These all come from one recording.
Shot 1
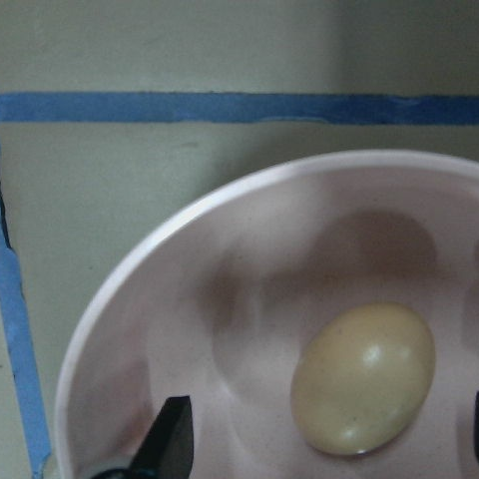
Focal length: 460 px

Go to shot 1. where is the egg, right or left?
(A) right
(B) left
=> (A)
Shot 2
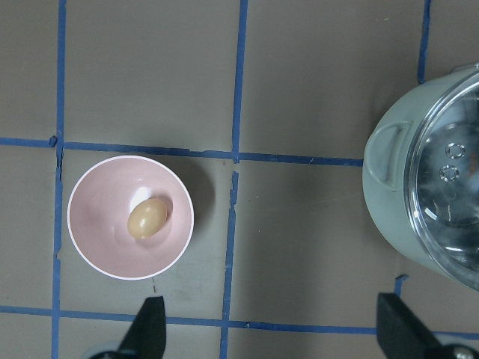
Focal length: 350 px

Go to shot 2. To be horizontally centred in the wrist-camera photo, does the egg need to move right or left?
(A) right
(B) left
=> (A)
